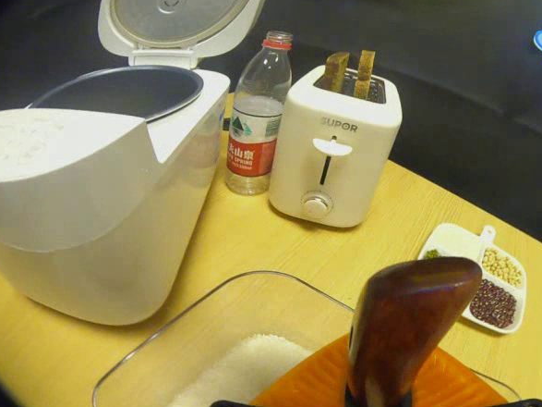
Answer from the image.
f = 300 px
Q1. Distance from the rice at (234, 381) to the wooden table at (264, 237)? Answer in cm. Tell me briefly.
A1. About 17.2 cm.

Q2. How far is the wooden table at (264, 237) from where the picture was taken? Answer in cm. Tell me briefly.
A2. 31.9 cm, roughly.

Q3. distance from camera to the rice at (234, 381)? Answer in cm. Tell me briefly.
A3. Approximately 18.6 cm.

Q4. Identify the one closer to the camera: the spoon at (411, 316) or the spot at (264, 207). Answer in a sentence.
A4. I'd say the spoon at (411, 316).

